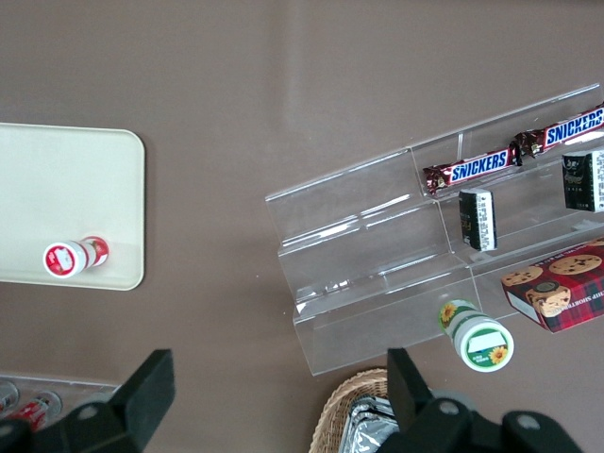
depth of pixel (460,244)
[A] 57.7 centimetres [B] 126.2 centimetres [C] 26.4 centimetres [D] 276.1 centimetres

A

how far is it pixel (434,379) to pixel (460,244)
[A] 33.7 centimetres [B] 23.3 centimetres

B

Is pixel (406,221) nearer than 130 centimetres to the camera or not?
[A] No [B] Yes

B

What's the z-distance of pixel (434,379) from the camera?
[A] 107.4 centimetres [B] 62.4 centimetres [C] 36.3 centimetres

B

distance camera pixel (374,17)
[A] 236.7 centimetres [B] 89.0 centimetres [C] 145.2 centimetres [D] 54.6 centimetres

D

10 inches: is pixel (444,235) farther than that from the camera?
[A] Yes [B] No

A

